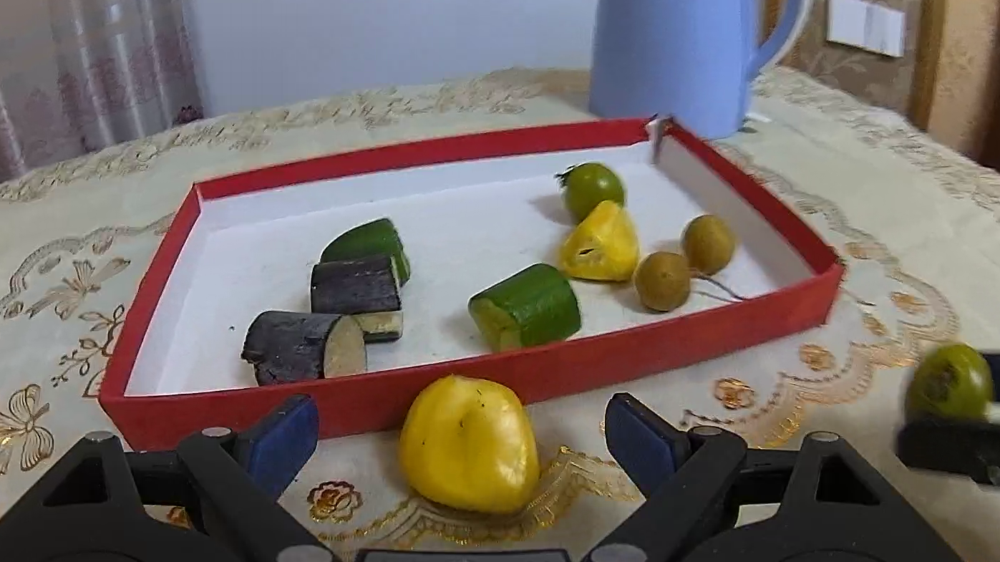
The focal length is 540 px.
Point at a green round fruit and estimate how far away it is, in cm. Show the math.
Pixel: (593, 190)
Edge pixels: (563, 199), (620, 177)
Size in the image = sqrt((620 - 563)^2 + (199 - 177)^2) = 61 px
Physical size ≈ 3.4 cm
Depth = focal length * physical size / size in the image = 540 * 3.4 / 61 = 30.1 cm
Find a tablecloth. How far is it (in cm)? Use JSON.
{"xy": [39, 240], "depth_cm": 33.5}
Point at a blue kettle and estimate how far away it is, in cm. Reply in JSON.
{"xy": [676, 11], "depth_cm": 38.3}
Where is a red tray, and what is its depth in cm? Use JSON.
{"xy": [611, 363], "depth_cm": 18.9}
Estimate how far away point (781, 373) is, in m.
0.201
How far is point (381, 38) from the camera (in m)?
1.055
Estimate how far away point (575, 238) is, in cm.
25.0
